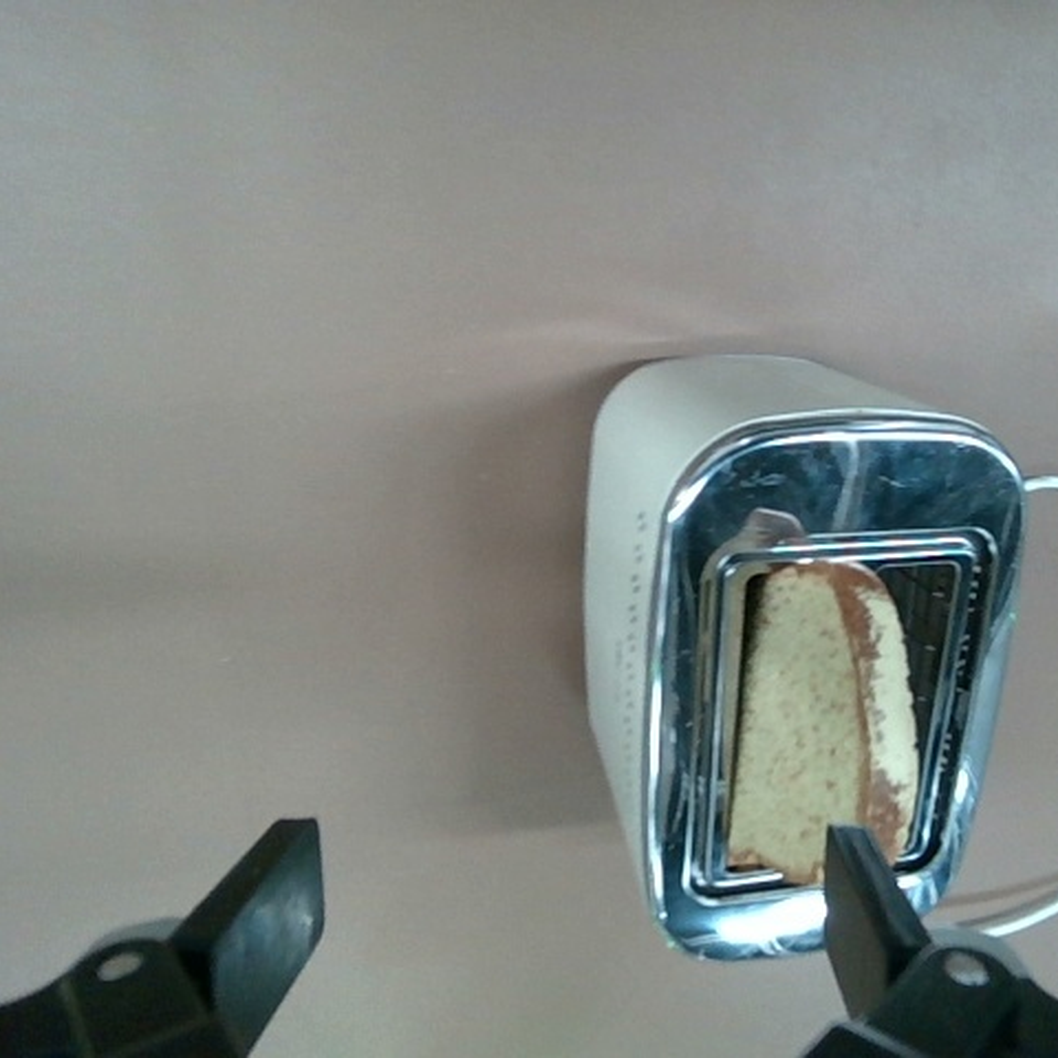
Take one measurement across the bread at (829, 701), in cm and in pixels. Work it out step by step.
Physical span ≈ 11.0 cm
Endpoints: (818, 879), (839, 563)
Apparent span = √((839 − 818)² + (879 − 563)²) = 317 px
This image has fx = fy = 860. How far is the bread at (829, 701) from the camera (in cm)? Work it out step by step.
Distance from the camera = focal length × physical span ÷ apparent span = 860 × 11.0 ÷ 317 = 29.8 cm
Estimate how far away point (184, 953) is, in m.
0.113
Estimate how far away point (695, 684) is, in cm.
32.8
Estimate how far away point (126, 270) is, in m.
0.395
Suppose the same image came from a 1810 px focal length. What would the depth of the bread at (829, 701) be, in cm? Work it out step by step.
Distance from the camera = focal length × physical span ÷ apparent span = 1810 × 11.0 ÷ 317 = 62.8 cm
